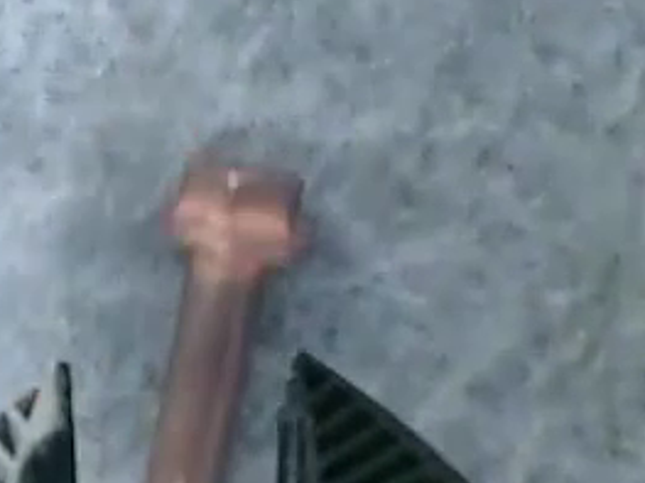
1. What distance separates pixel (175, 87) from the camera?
It's 148 mm away.
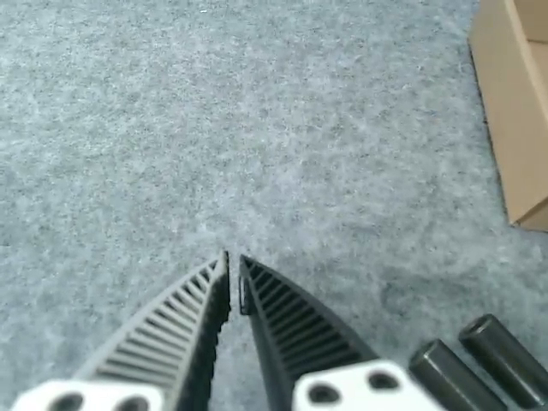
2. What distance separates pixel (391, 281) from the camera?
It's 180 mm away.
